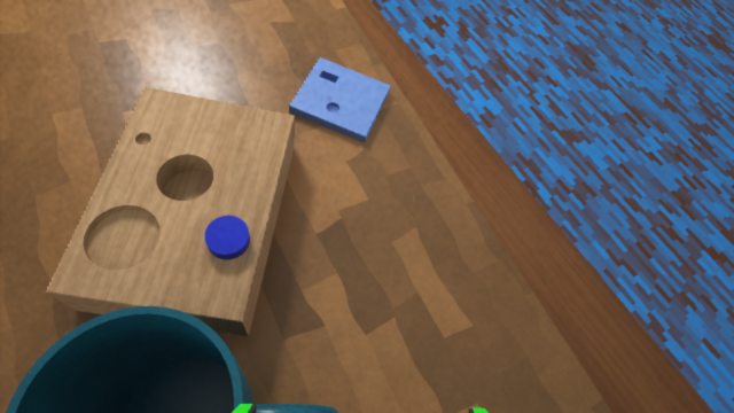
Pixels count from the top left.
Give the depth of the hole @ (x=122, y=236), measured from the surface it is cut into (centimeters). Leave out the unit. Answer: 0.6
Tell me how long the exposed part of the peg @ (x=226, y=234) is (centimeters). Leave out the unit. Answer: 0.8
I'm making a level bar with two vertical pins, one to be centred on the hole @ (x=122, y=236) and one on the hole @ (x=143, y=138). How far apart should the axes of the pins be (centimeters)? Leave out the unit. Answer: 6.6
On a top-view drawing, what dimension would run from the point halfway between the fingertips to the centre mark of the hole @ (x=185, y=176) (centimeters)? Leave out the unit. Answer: 16.2
